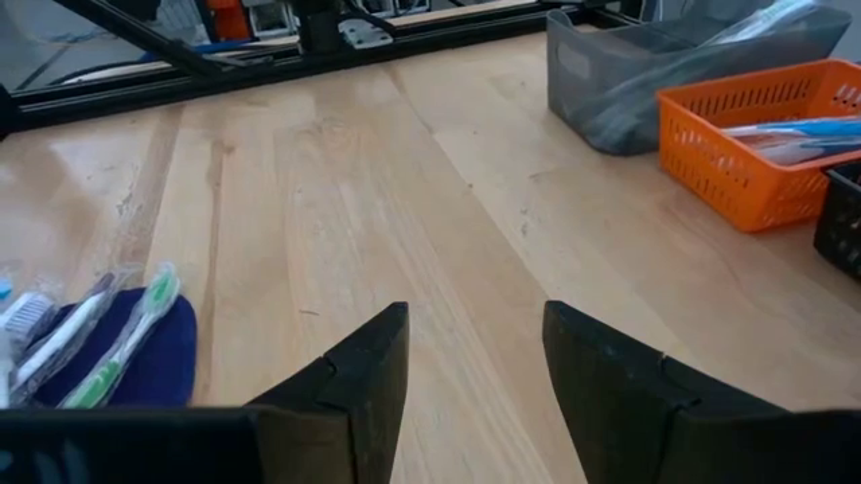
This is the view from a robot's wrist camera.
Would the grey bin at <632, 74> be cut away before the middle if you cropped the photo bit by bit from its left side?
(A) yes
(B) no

(B) no

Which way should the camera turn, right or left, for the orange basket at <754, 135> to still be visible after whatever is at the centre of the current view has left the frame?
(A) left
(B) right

(B) right

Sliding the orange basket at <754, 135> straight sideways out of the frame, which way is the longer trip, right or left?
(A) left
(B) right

(A) left

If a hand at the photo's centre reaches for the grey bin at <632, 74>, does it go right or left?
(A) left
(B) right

(B) right

